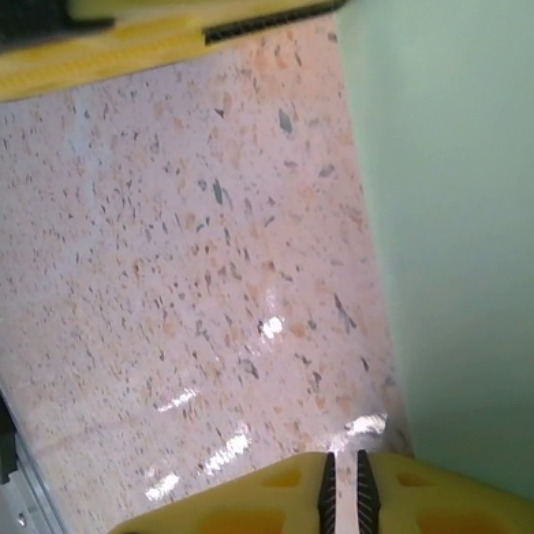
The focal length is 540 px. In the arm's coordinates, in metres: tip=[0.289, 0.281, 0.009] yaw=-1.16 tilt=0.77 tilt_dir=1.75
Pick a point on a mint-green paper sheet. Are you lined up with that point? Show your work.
Mint-green paper sheet: at (467, 41)
Where the gripper would land if lowered straight down: (369, 464)
Offset right in the image ≈ 0.017 m
Offset up in the image ≈ 0.069 m
Image right, in the arm's axes = (cos(yaw), sin(yaw)) = (cos(-1.16), sin(-1.16)) = (0.399, -0.917)
Image up, in the arm's axes = (-sin(yaw), cos(yaw)) = (0.917, 0.399)
Move = offset right · image right + offset up · image up = 0.017 · (0.399, -0.917) + 0.069 · (0.917, 0.399) = (0.070, 0.012) m
Goal = tip + move = (0.289, 0.281) + (0.070, 0.012) = (0.359, 0.293) m
Length of the move = √(0.070² + 0.012²) = 0.071 m
Lined up (within 0.02 m)? 0.071 ≥ 0.02, so no
